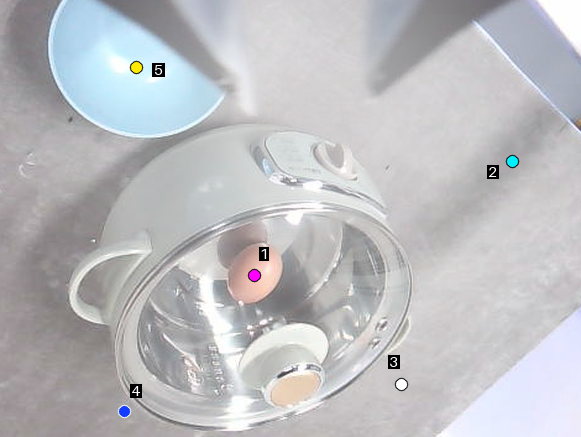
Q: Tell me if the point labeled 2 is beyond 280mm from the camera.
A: yes
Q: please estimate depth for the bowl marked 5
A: 413mm
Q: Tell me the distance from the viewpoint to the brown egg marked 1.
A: 474mm
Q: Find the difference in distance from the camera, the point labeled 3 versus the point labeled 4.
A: 165mm
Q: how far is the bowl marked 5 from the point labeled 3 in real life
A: 615mm
